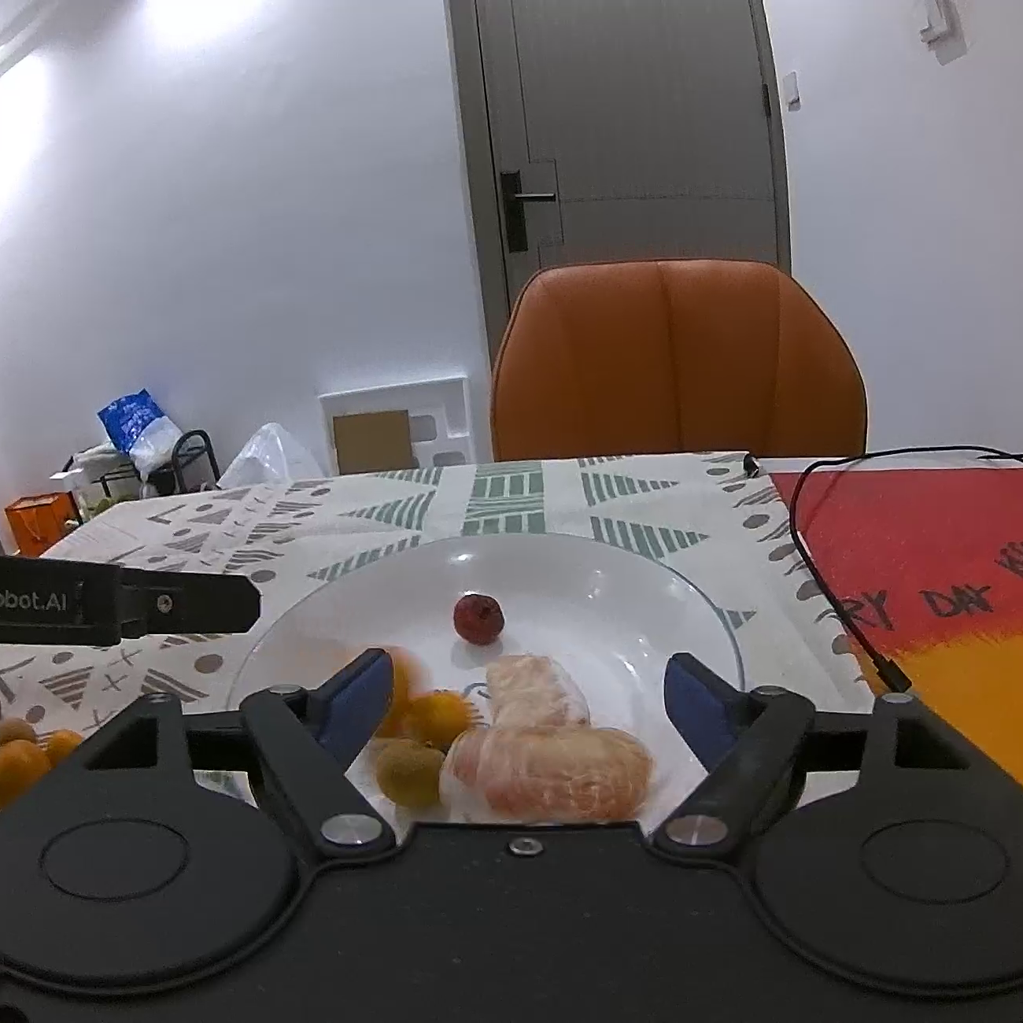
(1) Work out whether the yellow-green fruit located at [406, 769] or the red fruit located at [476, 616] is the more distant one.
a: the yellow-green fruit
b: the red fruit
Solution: b
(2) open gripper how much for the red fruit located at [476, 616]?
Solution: 2.4 cm
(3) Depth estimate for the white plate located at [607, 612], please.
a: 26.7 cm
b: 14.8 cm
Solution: a
